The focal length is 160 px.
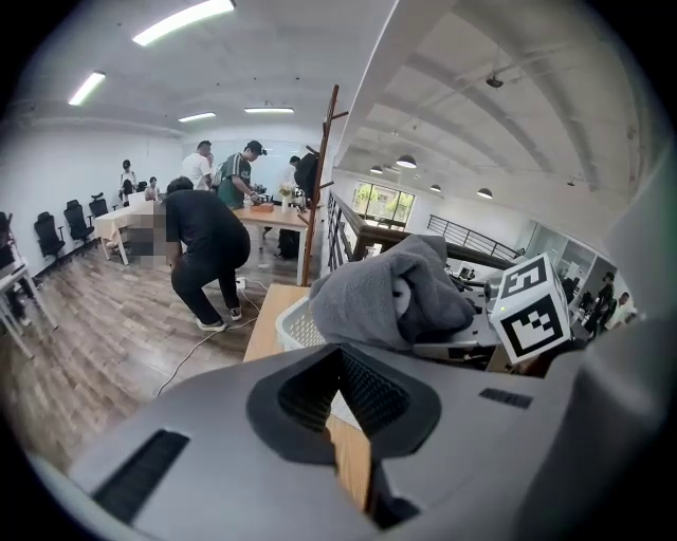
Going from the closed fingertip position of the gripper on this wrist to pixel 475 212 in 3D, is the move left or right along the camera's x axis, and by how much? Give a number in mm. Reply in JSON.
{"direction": "right", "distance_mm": 4781}

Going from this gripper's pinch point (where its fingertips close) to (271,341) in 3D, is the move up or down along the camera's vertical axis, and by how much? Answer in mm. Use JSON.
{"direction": "down", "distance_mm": 160}

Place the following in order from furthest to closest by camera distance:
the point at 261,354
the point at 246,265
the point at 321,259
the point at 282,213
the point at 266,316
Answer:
the point at 321,259, the point at 246,265, the point at 282,213, the point at 266,316, the point at 261,354

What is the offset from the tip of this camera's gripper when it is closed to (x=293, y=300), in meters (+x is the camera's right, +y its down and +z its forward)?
(-0.180, 0.071, 0.476)

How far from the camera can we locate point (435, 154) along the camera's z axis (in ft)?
13.07

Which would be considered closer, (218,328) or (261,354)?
(261,354)

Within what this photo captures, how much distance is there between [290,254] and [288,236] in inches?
11.50

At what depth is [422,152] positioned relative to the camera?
13.520 feet

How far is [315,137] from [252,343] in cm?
503.0

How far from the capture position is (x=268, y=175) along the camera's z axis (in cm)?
403.4

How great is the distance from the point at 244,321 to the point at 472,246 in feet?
21.49

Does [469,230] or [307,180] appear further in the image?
[469,230]

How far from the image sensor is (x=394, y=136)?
149.53 inches

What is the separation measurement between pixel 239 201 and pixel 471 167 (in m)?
6.47

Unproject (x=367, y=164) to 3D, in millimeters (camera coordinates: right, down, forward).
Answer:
(1052, -3799, 5179)

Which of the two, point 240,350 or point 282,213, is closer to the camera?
point 240,350

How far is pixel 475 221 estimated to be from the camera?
14.554 ft

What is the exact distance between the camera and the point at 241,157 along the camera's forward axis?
1528mm

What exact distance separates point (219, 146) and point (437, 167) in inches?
279.26

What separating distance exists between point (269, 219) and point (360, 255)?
116.7 cm

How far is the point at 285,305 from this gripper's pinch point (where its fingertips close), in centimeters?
49.5

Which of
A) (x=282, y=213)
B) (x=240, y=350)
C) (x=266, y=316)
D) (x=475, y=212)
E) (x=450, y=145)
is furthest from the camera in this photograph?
(x=475, y=212)

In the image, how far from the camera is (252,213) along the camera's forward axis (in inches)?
63.52

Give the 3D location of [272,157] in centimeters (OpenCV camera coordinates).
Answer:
(-188.5, -313.5, 381.2)

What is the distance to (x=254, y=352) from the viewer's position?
1.233 ft

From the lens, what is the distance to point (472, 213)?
453.4cm

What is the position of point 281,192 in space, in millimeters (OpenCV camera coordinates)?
(-654, -868, 1680)
